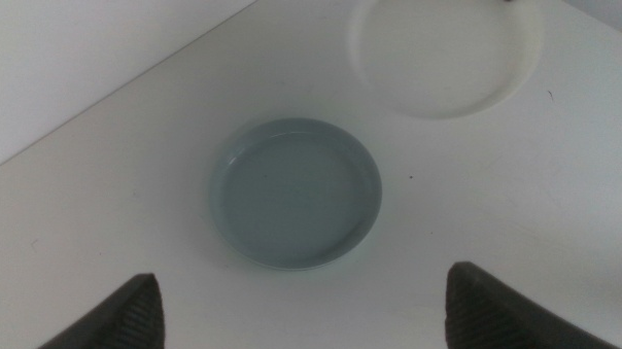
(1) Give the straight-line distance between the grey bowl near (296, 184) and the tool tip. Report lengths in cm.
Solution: Distance is 41.7cm.
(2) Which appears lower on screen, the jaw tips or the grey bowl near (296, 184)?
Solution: In the image, the jaw tips appear lower than the grey bowl near (296, 184).
